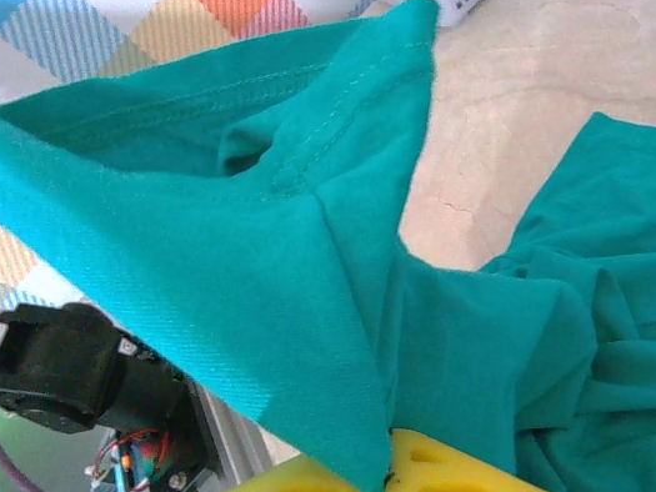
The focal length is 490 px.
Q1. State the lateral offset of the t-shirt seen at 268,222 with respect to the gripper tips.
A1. Left 0.8 inches

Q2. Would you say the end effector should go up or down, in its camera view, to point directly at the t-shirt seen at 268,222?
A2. Up

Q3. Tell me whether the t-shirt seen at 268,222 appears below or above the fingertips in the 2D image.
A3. Above

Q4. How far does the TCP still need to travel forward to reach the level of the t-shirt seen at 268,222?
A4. ~0.4 inches

